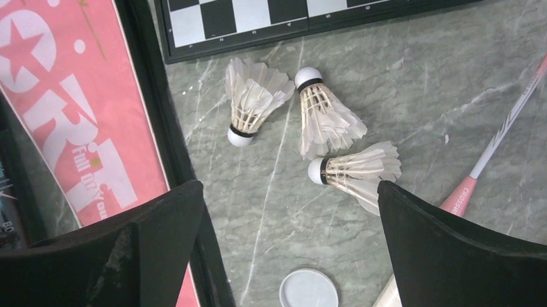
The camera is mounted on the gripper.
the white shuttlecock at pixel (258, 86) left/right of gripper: left
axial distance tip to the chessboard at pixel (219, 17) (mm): 208
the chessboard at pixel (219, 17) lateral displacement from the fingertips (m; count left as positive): 0.075
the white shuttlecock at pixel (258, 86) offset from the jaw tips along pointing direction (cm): 12.5
